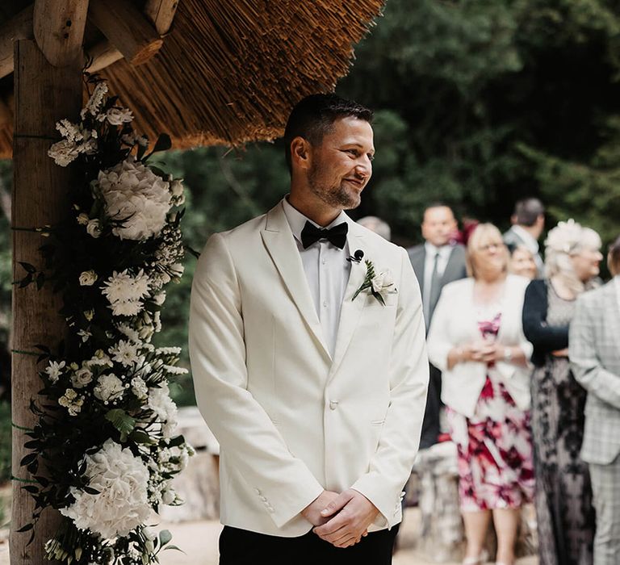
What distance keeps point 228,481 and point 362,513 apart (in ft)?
1.31

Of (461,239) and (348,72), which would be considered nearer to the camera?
(348,72)

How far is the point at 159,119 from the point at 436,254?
307 centimetres

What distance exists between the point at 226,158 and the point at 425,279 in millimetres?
5772

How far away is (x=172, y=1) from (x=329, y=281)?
3.02ft

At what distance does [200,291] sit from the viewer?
264 cm

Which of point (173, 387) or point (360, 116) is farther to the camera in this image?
point (173, 387)

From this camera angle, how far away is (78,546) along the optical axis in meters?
2.65

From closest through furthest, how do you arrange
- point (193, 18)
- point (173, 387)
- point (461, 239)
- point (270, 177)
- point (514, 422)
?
point (193, 18) → point (514, 422) → point (461, 239) → point (173, 387) → point (270, 177)

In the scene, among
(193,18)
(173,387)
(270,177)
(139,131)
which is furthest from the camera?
(270,177)

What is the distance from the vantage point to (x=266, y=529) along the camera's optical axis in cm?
253

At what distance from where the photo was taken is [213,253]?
105 inches

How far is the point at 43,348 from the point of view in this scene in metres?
2.66

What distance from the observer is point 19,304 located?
8.87 feet

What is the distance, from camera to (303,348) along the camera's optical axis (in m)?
2.60

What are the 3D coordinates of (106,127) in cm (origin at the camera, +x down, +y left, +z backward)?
(-46, 60, -277)

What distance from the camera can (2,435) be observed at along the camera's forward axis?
7527 mm

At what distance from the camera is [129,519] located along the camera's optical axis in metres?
2.67

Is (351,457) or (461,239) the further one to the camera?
(461,239)

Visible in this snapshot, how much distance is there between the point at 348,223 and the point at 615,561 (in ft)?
9.49

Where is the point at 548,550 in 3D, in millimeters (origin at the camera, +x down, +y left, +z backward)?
(1442, -1281, -5051)

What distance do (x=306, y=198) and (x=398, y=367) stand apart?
57cm

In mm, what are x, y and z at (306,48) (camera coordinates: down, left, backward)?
(-770, 12, -3100)
